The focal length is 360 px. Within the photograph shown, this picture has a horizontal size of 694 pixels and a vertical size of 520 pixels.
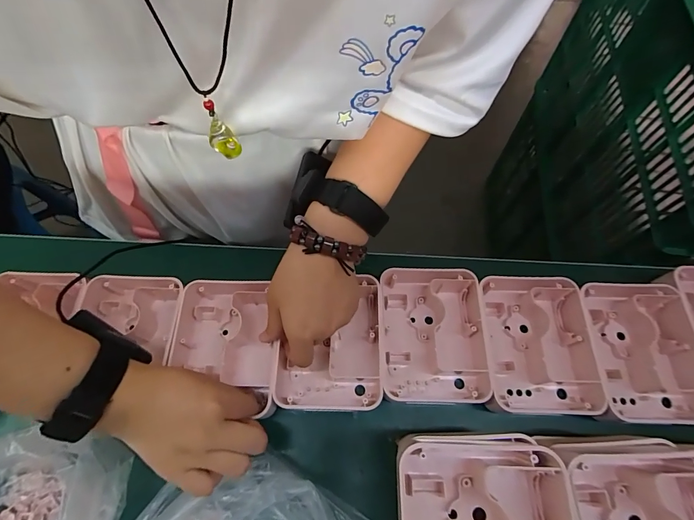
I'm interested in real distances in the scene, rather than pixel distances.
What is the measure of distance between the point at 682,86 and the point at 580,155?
0.253 meters

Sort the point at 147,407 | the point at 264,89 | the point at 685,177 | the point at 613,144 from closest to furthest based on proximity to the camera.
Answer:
the point at 264,89 → the point at 147,407 → the point at 685,177 → the point at 613,144

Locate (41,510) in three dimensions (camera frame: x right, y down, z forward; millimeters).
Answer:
(-255, 208, 302)

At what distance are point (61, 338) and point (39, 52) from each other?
0.175 metres

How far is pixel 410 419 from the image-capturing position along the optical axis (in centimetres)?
34.9

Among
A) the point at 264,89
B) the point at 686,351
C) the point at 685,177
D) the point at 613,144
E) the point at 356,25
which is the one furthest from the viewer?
the point at 613,144

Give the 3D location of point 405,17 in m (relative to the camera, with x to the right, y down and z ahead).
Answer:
(0.030, -0.124, 0.186)

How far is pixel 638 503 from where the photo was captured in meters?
0.237

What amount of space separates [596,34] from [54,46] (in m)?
0.904

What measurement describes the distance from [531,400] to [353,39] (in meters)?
0.347

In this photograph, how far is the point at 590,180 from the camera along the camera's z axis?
2.328 ft

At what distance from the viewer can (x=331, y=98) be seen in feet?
0.749

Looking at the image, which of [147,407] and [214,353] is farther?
[214,353]

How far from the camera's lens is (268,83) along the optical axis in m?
0.214

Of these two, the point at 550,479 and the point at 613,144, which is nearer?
the point at 550,479

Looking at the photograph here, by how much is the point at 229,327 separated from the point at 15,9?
292mm

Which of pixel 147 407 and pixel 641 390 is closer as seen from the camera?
pixel 147 407

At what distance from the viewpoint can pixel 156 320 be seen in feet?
1.262

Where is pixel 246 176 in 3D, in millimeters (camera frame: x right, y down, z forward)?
(-96, -79, 344)

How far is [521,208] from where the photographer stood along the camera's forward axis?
3.210 feet

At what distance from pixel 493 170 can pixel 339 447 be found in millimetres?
1111

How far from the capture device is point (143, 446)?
26.0cm

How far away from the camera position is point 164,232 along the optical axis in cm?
43.7
